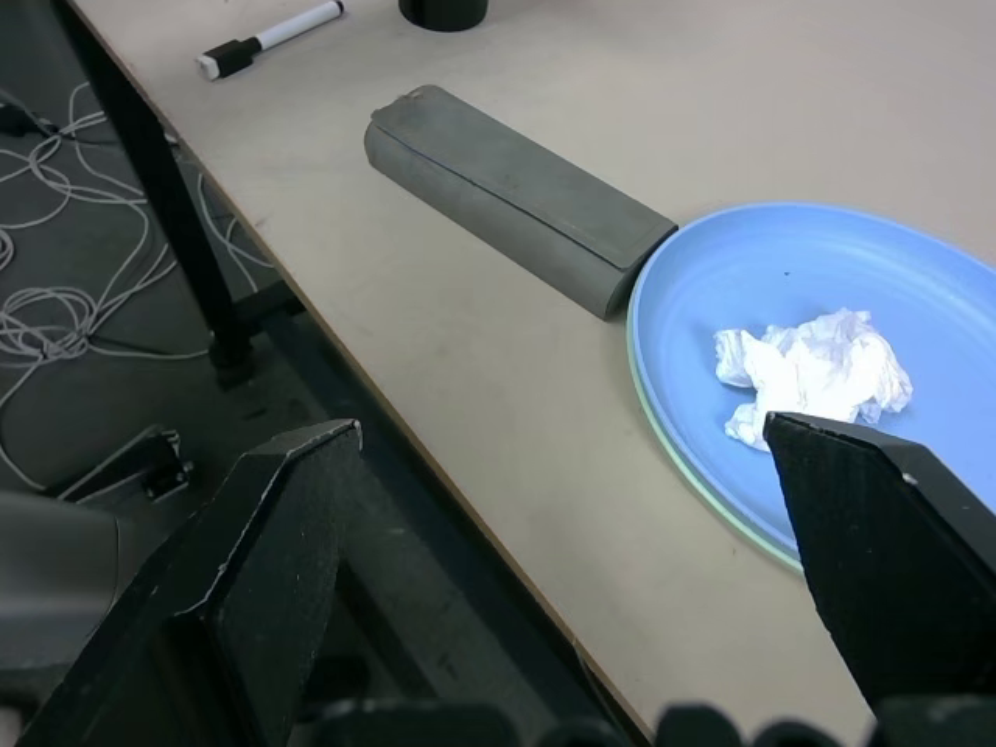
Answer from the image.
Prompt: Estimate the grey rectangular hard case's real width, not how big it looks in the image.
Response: 54 millimeters.

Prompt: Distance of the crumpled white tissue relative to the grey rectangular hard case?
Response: 143 millimeters.

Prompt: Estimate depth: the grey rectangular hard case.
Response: 273 millimeters.

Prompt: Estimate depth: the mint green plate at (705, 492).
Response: 208 millimeters.

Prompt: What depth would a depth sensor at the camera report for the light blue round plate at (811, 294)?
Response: 274 millimeters.

